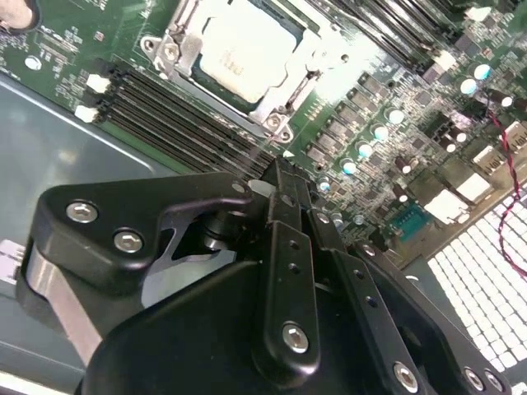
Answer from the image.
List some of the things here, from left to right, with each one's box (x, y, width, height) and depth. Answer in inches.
1. green motherboard: [0, 0, 527, 245]; 7.8 in
2. black memory slot: [107, 113, 101, 59]; 7.8 in
3. black memory slot: [111, 100, 146, 78]; 7.8 in
4. black memory slot: [118, 89, 147, 85]; 7.6 in
5. silver cylindrical capacitor: [317, 176, 14, 17]; 8.4 in
6. black memory slot: [335, 0, 81, 69]; 6.9 in
7. silver cylindrical capacitor: [353, 214, 12, 11]; 9.3 in
8. black memory slot: [365, 1, 57, 50]; 6.7 in
9. black memory slot: [374, 0, 58, 49]; 6.8 in
10. silver cylindrical capacitor: [384, 107, 21, 18]; 7.5 in
11. silver cylindrical capacitor: [392, 184, 16, 18]; 8.6 in
12. silver cylindrical capacitor: [394, 156, 18, 18]; 8.2 in
13. black memory slot: [395, 0, 46, 40]; 6.7 in
14. silver cylindrical capacitor: [439, 137, 17, 16]; 7.8 in
15. silver cylindrical capacitor: [448, 127, 19, 15]; 7.6 in
16. silver cylindrical capacitor: [486, 89, 28, 19]; 7.3 in

